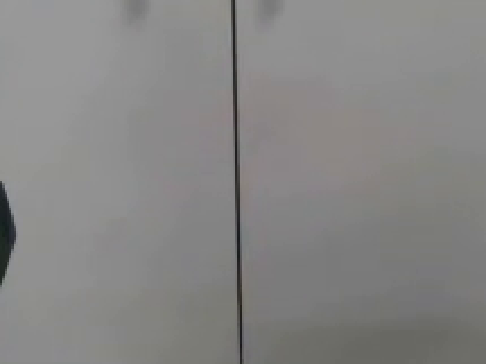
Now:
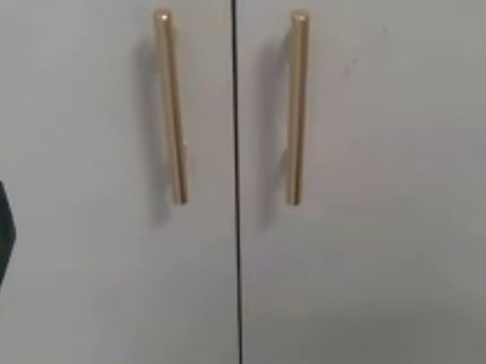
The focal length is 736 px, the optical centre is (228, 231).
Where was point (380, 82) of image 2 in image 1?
out of view
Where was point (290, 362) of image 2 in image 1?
[298, 226]
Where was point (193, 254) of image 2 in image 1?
[177, 59]
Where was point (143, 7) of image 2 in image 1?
out of view
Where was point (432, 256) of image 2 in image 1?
[476, 64]
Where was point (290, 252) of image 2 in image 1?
[299, 56]
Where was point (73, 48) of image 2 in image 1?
out of view
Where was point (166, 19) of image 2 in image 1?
out of view
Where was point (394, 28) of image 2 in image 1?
out of view
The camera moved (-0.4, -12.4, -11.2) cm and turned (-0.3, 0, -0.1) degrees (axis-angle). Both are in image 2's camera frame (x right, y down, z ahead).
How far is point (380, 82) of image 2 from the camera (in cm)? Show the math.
Same point in image 1: out of view, so can't triangulate
Depth ≈ 45.3 cm
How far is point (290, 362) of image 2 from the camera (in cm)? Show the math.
Same point in image 1: (298, 226)
Lens distortion: small
With the camera's turn undone = (298, 226) rotated by (0.3, 0, 0.1) degrees = (298, 222)
Shift in y = 222 - 362 = -140 px
Pixels from centre = 222 - 231 = -9 px
Depth = (focal length * move down - pixels from centre * move ahead) / shift = (736 * (-12.4) - (-9) * (-11.2)) / (-140) = (-9126.4 - 100.8) / (-140) = -9227.2 / (-140) = 65.9 cm
